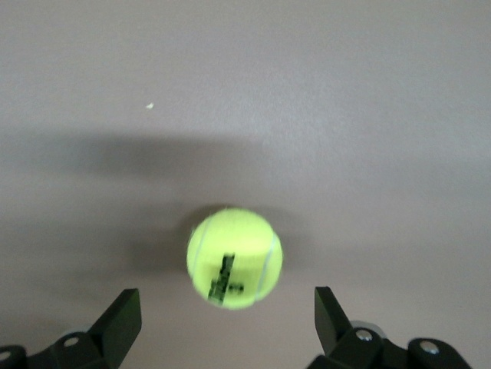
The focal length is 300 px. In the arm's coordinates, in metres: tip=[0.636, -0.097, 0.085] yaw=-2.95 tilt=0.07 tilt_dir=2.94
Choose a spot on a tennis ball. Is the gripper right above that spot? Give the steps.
Tennis ball: pixel (234, 261)
Going straight down, the gripper lands at: (227, 273)
Error right in the picture ≈ 0.004 m
Error up in the picture ≈ 0.007 m
Picture right, in the arm's axes = (cos(yaw), sin(yaw)) = (cos(-2.95), sin(-2.95)) = (-0.982, -0.190)
Picture up, in the arm's axes = (-sin(yaw), cos(yaw)) = (0.190, -0.982)
Move = error right · picture right + error up · picture up = 0.004 · (-0.982, -0.190) + 0.007 · (0.190, -0.982) = (-0.003, -0.008) m
New position = tip + move = (0.636, -0.097) + (-0.003, -0.008) = (0.633, -0.105) m
Distance to move = √((-0.003)² + (-0.008)²) = 0.009 m
Lined up (within 0.02 m)? 0.009 < 0.02, so yes
